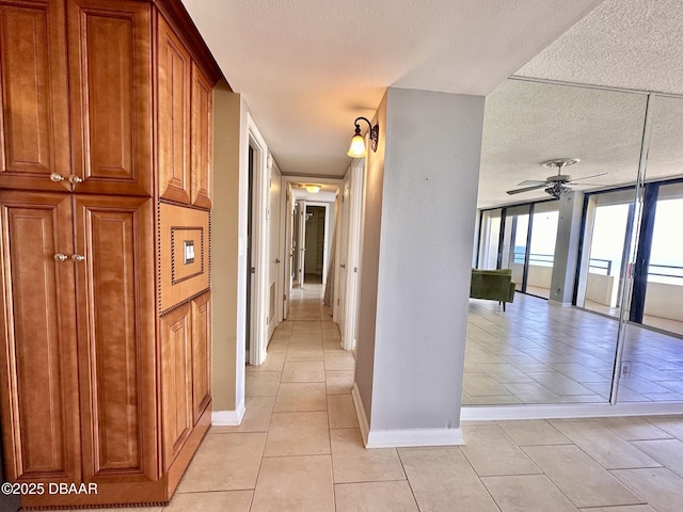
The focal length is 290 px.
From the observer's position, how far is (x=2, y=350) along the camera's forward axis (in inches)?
45.8

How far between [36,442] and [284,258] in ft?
10.1

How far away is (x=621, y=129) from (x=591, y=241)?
230 centimetres

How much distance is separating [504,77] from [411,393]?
1836 mm

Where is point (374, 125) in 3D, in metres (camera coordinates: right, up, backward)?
(0.21, 0.86, -1.90)

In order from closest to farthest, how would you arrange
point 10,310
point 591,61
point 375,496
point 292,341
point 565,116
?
point 10,310 < point 375,496 < point 591,61 < point 565,116 < point 292,341

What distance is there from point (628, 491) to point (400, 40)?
2493mm

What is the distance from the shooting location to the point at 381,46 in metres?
1.27

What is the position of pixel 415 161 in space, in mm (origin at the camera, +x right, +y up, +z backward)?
(428, 545, -1661)

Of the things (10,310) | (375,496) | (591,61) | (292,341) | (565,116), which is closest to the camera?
(10,310)

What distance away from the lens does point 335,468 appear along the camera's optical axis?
1.57 metres

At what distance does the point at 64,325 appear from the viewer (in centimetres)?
119

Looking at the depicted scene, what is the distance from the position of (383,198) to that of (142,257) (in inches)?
47.9

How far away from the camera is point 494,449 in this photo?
1.77m

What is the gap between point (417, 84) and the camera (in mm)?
1585

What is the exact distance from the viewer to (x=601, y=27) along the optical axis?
1.40m

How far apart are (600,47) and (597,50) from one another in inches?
1.1

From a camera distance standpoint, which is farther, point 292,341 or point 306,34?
point 292,341

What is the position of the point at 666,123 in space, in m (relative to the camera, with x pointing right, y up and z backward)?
(2.55, 1.04, -2.26)

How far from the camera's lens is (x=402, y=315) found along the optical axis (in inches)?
68.3

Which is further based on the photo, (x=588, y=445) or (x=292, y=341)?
(x=292, y=341)

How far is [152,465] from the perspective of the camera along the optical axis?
129 cm
